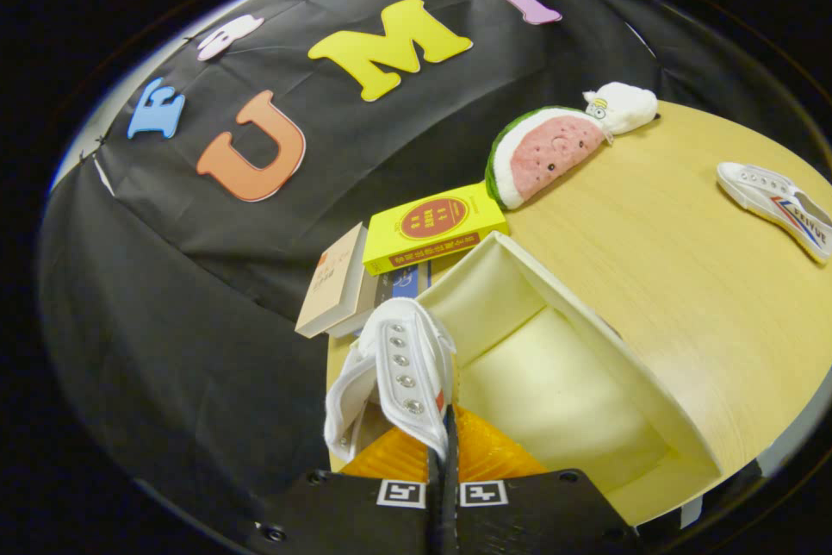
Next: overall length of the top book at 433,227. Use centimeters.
About 25.7 centimeters, I think.
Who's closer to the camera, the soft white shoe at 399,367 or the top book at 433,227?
The soft white shoe is nearer the lens.
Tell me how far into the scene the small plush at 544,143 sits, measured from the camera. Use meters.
0.419 meters from the camera.
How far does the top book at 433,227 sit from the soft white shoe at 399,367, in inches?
My estimate is 15.1 inches.
